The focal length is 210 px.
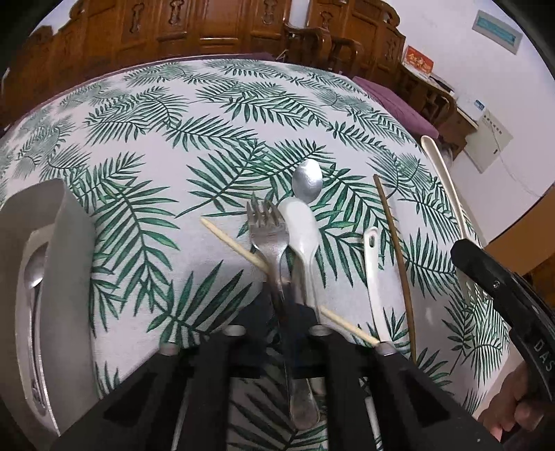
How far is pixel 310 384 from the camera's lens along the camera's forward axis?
0.367 ft

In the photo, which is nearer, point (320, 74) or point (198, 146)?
point (198, 146)

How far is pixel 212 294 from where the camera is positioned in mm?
132

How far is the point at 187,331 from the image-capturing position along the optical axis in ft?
0.381

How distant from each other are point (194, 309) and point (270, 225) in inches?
3.11

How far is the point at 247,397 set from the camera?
10.2 centimetres

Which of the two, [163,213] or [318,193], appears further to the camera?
[318,193]

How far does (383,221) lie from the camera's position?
0.198m

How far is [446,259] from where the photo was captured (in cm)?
19.5

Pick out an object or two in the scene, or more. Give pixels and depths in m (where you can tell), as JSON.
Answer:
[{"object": "steel fork", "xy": [267, 226], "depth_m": 0.155}, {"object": "dark brown chopstick", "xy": [395, 250], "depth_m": 0.181}, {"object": "steel spoon", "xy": [35, 273]}, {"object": "leaf-print tablecloth", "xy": [207, 138], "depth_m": 0.209}, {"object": "pale chopstick", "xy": [236, 244], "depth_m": 0.154}, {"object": "white plastic spoon", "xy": [299, 228], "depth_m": 0.152}]

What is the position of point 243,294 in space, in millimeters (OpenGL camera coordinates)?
(-22, -39, -137)

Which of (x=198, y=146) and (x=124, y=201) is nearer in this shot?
(x=124, y=201)

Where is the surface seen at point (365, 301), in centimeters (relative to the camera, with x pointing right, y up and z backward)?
(6.8, -5.1, -15.0)

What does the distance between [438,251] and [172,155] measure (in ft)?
1.024

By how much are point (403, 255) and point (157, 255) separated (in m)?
0.215

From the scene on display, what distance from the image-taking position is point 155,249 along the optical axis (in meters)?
0.138

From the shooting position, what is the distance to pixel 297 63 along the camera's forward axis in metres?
0.631

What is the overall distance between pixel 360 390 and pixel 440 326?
17.4 cm
